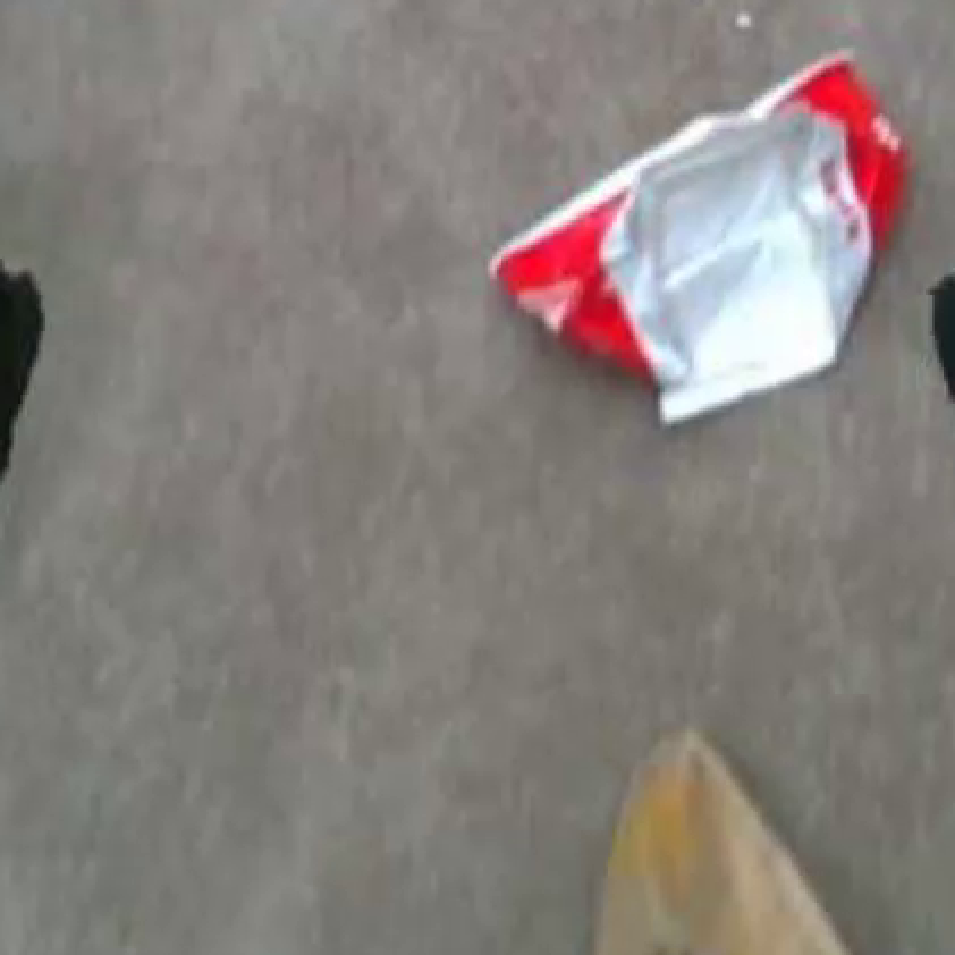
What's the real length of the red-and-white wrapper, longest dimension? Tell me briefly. The real-world length of the red-and-white wrapper comes to approximately 0.133 m.
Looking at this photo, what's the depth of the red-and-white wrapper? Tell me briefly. Looking through the camera, the red-and-white wrapper is about 0.417 m away.
